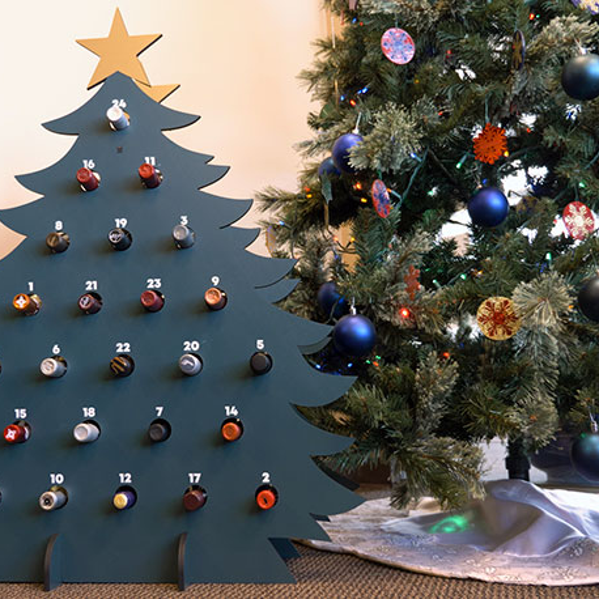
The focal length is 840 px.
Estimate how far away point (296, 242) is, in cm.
161.8
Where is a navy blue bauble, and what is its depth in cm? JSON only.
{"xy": [598, 457], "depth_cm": 120.9}
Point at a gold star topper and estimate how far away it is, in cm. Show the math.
Pixel: (124, 58)
Edges: (92, 38), (166, 96)
Apparent size = sqrt((166 - 92)**2 + (96 - 38)**2) = 94 px
True size ~ 15.5 cm
Distance = focal length * true size / apparent size = 840 * 15.5 / 94 = 138.5 cm
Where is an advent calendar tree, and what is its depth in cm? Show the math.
Pixel: (128, 373)
Edges: (117, 12), (140, 581)
Apparent size = sqrt((140 - 117)**2 + (581 - 12)**2) = 569 px
True size ~ 84.4 cm
Distance = focal length * true size / apparent size = 840 * 84.4 / 569 = 124.6 cm
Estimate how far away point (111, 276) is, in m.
1.281
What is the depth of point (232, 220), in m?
1.282
